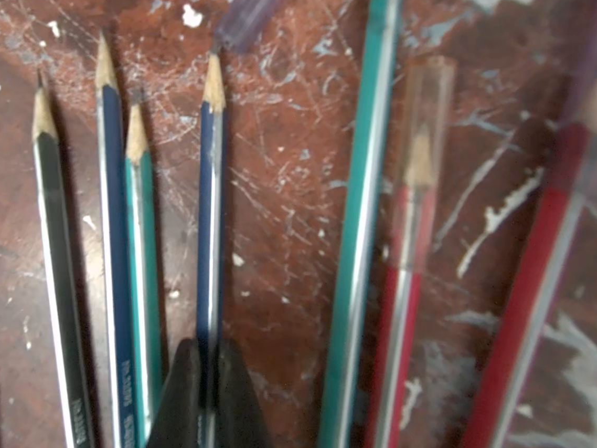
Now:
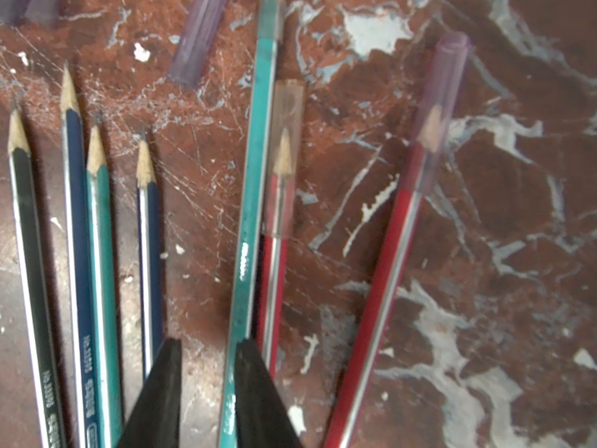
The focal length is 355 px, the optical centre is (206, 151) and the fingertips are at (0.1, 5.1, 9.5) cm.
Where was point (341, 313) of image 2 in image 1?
[454, 353]
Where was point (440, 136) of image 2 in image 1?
out of view
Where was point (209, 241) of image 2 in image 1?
[275, 251]
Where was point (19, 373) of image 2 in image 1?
[46, 397]
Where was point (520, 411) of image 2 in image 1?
out of view
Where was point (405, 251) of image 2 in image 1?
[558, 276]
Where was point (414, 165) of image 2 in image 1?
[571, 156]
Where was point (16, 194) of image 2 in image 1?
[41, 187]
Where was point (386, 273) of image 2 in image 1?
[527, 305]
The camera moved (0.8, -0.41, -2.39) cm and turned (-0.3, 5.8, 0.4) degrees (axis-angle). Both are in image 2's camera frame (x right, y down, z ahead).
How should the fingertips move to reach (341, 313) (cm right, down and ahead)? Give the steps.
Match in image 1: (454, 353)
Lens distortion: small
Corrected for the turn = (454, 353) rotated by (0.3, -5.8, -0.4) degrees = (405, 337)
Parallax in x = 405 − 341 = 64 px
Pixels from centre = 405 − 206 = 199 px
Depth = (focal length × move right − pixels from centre × move ahead) ÷ parallax = (355 × 0.8 − 199 × (-2.39)) ÷ 64 = (284 − (-475.61)) ÷ 64 = 759.61 ÷ 64 = 11.9 cm
Right of the camera ≈ 4.5 cm
Down from the camera ≈ 5.0 cm
From the fingertips = (right, down, depth) − fingertips = (4.5, 5.0, 11.9) − (0.1, 5.1, 9.5) = (4.4, -0.1, 2.4) cm
Between the fingers? no
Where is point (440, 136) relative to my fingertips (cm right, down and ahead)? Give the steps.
Match in image 1: out of view, so can't triangulate
Estimated depth ≈ 10.8 cm
Right of the camera = (x − centre x) × depth ÷ focal length = (440 − 206) × 10.8 ÷ 355 = 7.1 cm
Down from the camera = (y − centre y) × depth ÷ focal length = (136 − 151) × 10.8 ÷ 355 = -0.5 cm
From the fingertips = (right, down, depth) − fingertips = (7.1, -0.5, 10.8) − (0.1, 5.1, 9.5) = (7.0, -5.6, 1.3) cm
Between the fingers? no
